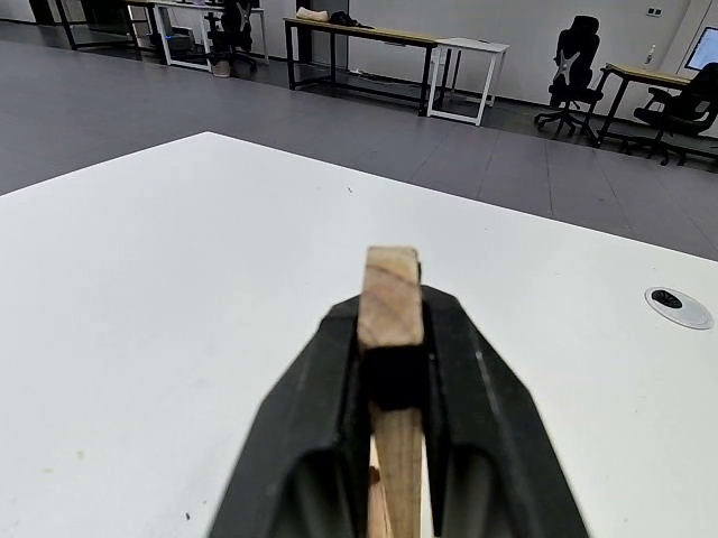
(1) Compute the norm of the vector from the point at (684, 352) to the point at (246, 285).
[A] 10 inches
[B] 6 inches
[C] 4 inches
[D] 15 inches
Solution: [D]
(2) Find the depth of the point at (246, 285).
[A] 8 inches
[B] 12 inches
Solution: [B]
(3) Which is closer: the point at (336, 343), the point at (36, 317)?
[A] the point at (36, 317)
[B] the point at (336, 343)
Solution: [B]
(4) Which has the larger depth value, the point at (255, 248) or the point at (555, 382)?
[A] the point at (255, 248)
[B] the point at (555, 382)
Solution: [A]
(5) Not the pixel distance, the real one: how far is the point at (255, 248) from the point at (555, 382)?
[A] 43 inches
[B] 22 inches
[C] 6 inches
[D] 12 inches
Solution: [D]
